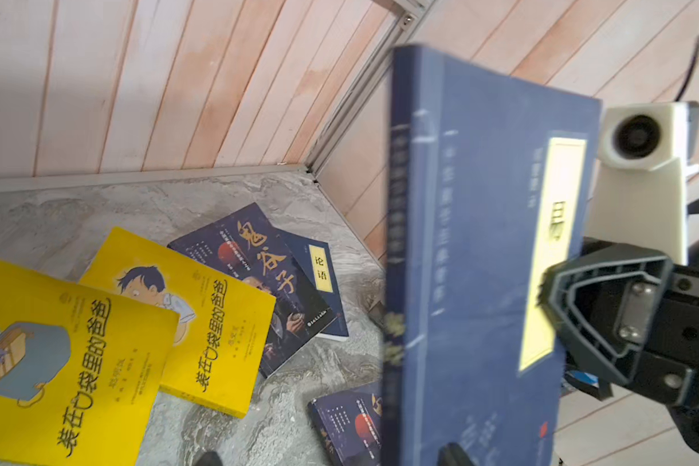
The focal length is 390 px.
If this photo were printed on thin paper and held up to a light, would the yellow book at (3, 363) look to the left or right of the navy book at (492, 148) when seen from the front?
left
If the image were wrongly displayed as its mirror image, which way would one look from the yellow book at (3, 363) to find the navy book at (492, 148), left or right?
left
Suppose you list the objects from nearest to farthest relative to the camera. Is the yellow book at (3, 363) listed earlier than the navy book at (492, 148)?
no
